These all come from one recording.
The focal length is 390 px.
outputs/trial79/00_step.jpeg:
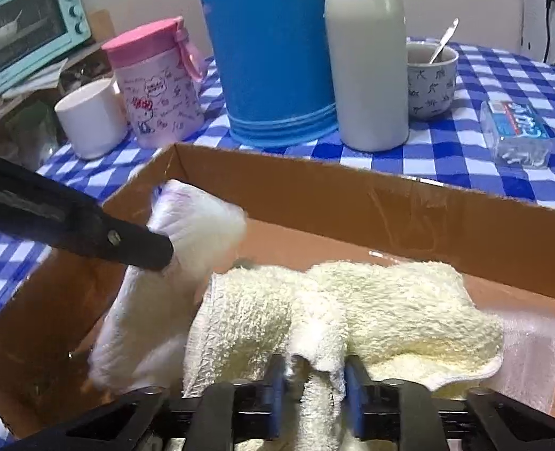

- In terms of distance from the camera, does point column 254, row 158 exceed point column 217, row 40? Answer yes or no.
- No
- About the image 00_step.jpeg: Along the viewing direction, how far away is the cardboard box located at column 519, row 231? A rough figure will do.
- Approx. 19 cm
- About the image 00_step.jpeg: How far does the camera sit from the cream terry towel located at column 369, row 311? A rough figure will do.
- Approx. 14 cm
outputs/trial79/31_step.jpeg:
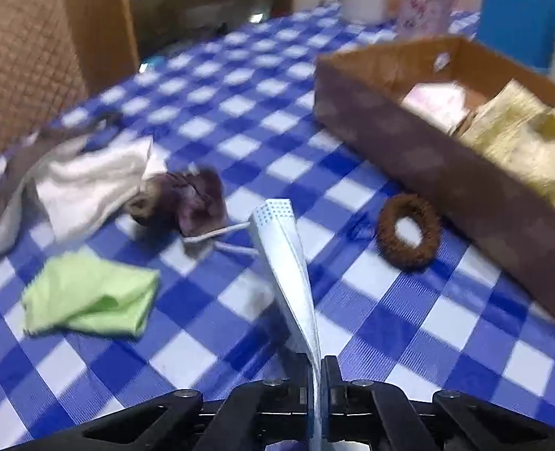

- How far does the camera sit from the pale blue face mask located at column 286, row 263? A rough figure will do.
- Approx. 14 cm
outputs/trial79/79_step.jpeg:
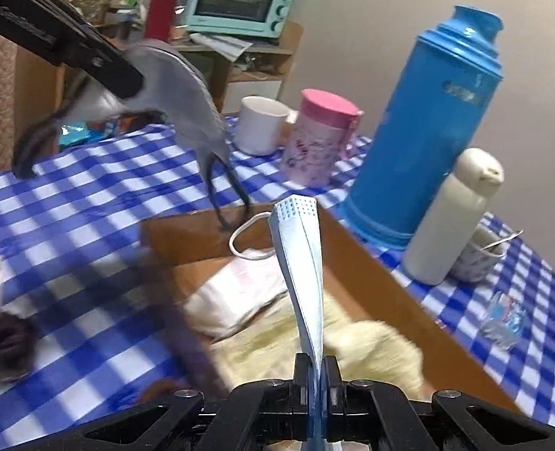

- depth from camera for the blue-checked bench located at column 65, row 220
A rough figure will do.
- Approx. 42 cm
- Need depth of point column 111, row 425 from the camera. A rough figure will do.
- Approx. 7 cm
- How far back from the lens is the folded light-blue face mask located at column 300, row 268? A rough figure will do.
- Approx. 14 cm
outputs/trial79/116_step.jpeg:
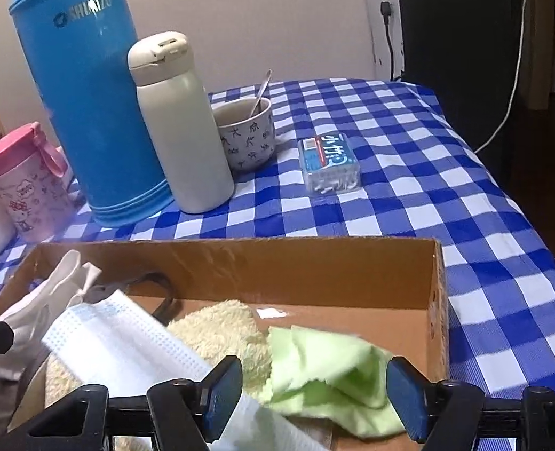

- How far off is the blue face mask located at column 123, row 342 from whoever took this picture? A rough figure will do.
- Approx. 17 cm
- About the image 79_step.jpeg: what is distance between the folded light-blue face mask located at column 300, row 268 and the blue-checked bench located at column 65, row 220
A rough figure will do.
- Approx. 38 cm
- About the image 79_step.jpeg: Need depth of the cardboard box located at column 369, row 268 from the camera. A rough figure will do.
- Approx. 42 cm
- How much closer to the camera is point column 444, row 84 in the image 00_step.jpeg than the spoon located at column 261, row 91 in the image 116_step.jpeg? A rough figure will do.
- 11 cm
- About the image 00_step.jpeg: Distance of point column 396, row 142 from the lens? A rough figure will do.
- Approx. 35 cm
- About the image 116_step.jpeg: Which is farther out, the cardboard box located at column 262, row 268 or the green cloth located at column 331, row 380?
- The cardboard box
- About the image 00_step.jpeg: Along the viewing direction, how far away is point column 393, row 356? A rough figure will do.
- Approx. 13 cm
